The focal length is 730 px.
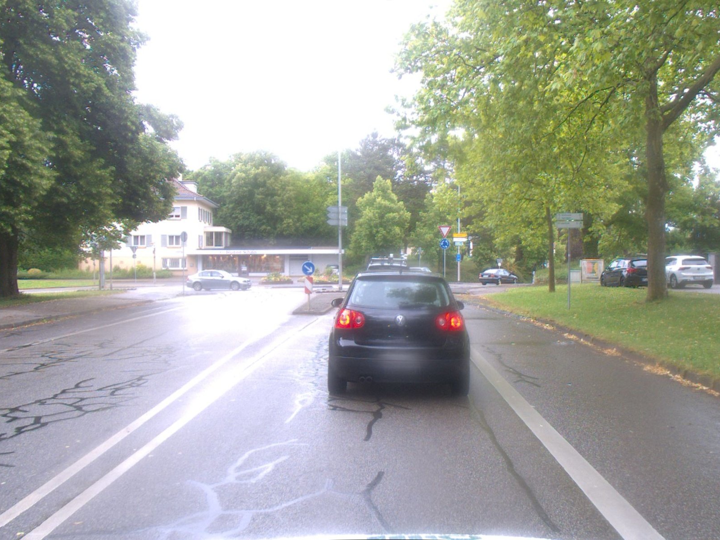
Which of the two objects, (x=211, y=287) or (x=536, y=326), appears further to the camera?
(x=211, y=287)

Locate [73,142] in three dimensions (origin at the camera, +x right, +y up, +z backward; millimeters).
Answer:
(-10774, 4570, -27703)

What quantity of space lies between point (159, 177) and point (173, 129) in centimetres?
198

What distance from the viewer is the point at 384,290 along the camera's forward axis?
9.16 metres

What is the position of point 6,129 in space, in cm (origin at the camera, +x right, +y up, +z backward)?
(-1098, 416, -2299)

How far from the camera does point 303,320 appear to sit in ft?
66.8

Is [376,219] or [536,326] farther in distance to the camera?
[376,219]

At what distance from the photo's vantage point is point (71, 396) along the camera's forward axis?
8.97 metres

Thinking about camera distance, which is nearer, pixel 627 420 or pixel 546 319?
pixel 627 420

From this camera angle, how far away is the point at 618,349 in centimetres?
1416

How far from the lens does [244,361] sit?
12.1m

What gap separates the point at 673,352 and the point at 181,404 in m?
8.26

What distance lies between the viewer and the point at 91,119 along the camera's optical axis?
3138 cm

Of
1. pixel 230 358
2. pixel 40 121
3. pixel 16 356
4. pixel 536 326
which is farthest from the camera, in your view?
pixel 40 121

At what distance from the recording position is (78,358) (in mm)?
12965

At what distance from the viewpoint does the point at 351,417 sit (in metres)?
7.62

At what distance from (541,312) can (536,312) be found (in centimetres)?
34

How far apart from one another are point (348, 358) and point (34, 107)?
2281cm

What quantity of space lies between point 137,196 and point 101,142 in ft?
9.71

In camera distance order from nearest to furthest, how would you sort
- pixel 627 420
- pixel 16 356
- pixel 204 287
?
1. pixel 627 420
2. pixel 16 356
3. pixel 204 287

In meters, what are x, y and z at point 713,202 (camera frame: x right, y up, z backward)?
(23.16, 4.21, -46.81)

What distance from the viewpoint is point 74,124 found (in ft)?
92.6

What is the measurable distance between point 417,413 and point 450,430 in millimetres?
759
